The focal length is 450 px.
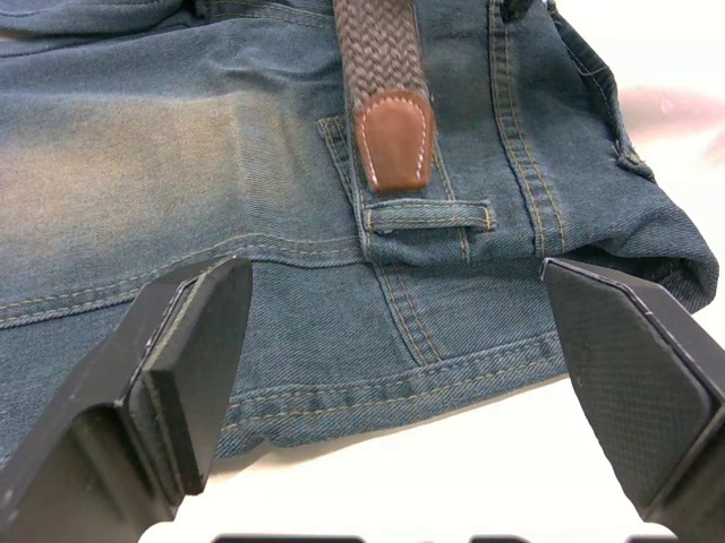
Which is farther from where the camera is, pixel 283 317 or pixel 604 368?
pixel 283 317

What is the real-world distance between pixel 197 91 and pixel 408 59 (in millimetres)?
106

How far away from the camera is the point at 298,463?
156 mm

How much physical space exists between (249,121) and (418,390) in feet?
0.457

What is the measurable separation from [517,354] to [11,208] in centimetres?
21.3

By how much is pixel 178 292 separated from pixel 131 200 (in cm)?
13.4

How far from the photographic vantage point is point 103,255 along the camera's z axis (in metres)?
0.173

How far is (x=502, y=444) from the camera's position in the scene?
0.165 m

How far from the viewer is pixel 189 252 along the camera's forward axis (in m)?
0.175

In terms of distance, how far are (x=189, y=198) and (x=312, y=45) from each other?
0.338 feet

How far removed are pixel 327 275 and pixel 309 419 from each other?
5.6 centimetres

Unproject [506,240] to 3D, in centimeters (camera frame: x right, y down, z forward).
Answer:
(5.6, -1.2, 17.3)

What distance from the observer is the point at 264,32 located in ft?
0.746

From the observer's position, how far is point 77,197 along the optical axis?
0.184m

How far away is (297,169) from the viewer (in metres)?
0.195

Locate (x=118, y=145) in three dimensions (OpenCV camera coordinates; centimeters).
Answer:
(-10.9, -5.6, 19.6)

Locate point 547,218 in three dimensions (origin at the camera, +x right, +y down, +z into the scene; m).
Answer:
(0.071, -0.020, 0.170)

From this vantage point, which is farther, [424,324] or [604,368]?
[424,324]

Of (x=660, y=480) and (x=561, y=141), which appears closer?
(x=660, y=480)

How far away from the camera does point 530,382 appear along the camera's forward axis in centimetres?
17.4

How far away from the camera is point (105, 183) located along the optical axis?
0.616 feet
